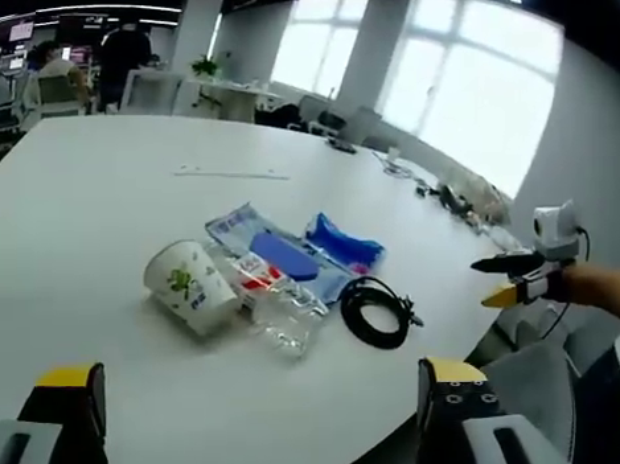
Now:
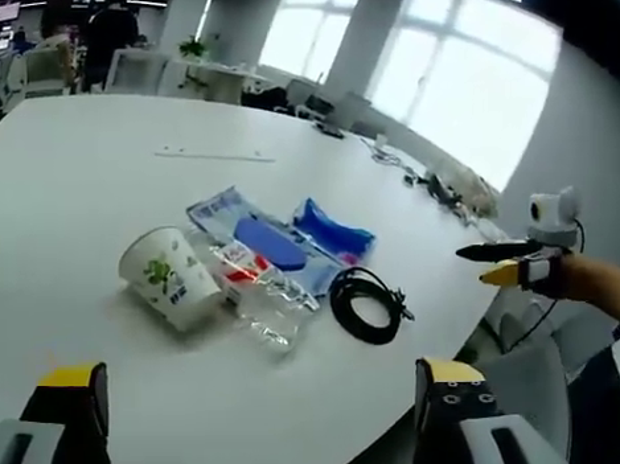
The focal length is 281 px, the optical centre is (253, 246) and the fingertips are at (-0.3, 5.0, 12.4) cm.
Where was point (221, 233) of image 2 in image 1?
[237, 246]
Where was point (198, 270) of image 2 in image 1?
[216, 278]
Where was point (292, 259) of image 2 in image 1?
[305, 270]
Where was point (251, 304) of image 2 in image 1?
[266, 310]
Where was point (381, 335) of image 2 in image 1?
[390, 340]
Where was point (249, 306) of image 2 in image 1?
[263, 312]
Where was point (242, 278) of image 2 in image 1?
[256, 286]
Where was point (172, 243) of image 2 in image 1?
[192, 254]
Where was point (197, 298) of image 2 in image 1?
[215, 303]
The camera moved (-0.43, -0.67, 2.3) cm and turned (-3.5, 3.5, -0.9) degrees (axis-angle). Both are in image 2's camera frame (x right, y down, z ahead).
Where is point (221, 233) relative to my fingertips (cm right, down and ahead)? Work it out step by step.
Match in image 1: (237, 246)
Lens distortion: small
Without the rotation = (237, 246) rotated by (3.5, -3.5, 0.9) degrees = (220, 228)
Disparity in y = 228 − 233 = -5 px, too small to triangulate
Depth ≈ 36.6 cm
Right of the camera = (x − centre x) × depth ÷ focal length = (221 − 253) × 36.6 ÷ 281 = -4.2 cm
Down from the camera = (y − centre y) × depth ÷ focal length = (233 − 246) × 36.6 ÷ 281 = -1.7 cm
Offset = (right, down, depth) − fingertips = (-4.2, -1.7, 36.6) − (-0.3, 5.0, 12.4) = (-3.9, -6.7, 24.2) cm
Between the fingers? no
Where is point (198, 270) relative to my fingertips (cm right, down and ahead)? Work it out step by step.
Match in image 1: (216, 278)
Lens distortion: too large to triangulate
Depth ≈ 23.9 cm
Right of the camera = (x − centre x) × depth ÷ focal length = (198 − 253) × 23.9 ÷ 281 = -4.7 cm
Down from the camera = (y − centre y) × depth ÷ focal length = (270 − 246) × 23.9 ÷ 281 = 2.0 cm
Offset = (right, down, depth) − fingertips = (-4.7, 2.0, 23.9) − (-0.3, 5.0, 12.4) = (-4.4, -3.0, 11.5) cm
Between the fingers? no
